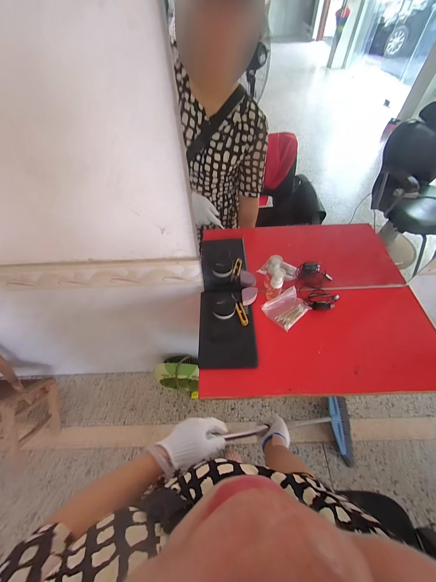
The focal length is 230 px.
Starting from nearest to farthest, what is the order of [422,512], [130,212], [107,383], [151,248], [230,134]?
[130,212], [151,248], [230,134], [422,512], [107,383]

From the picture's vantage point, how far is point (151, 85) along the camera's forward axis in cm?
30.9

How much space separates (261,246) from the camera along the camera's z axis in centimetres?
83.6

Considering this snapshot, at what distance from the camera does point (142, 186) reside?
43.4 cm

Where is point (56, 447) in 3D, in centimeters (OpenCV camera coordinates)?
(-82.5, 79.9, 115.4)

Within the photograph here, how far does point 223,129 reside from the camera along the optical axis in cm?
72.9

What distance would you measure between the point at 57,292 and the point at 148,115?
62.4 centimetres

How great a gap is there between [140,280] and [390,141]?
1745 mm

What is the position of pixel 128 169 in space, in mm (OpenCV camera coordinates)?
(-159, -217, 406)

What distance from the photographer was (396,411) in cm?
120.6

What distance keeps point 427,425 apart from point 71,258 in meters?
1.692

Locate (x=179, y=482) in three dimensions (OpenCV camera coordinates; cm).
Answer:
(-5.1, 25.4, 30.1)

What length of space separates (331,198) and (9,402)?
107.41 inches

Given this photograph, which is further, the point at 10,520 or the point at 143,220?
the point at 10,520

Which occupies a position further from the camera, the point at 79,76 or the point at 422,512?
the point at 422,512

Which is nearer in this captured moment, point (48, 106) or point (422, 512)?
point (48, 106)

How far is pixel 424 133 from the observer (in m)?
1.278

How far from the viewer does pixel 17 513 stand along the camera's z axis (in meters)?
1.034

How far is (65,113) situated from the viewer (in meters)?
0.335

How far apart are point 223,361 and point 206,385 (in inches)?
2.79

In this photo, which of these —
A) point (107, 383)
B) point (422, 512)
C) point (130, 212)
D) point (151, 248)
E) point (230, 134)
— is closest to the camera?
point (130, 212)

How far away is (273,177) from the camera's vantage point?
4.382ft

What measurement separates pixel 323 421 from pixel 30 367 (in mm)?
1660
